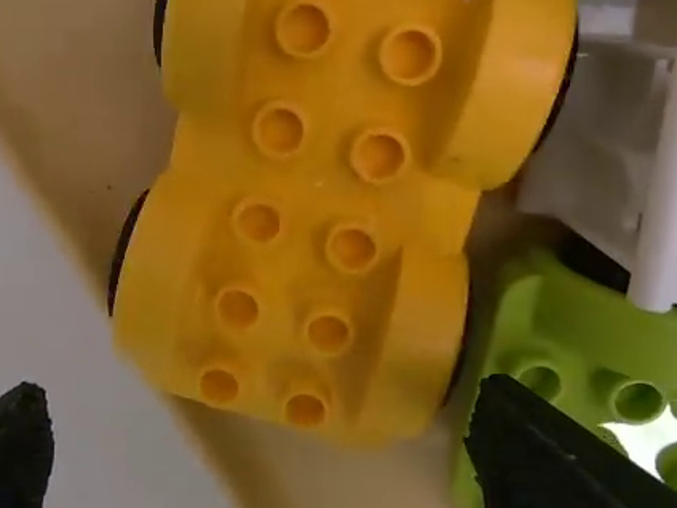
(1) Which way in the image should the green block near <663, 385> be dragged so it ends up nearer the yellow curved brick near <368, 26>, right or left?
Solution: Left.
(2) Which of the yellow curved brick near <368, 26> or the green block near <663, 385> survives longer if the picture is cropped downward from its top?
Solution: The green block.
(3) When the green block near <663, 385> and the yellow curved brick near <368, 26> are slid together sideways, which edge of the green block near <663, 385> makes contact, right or left?
Solution: Left.
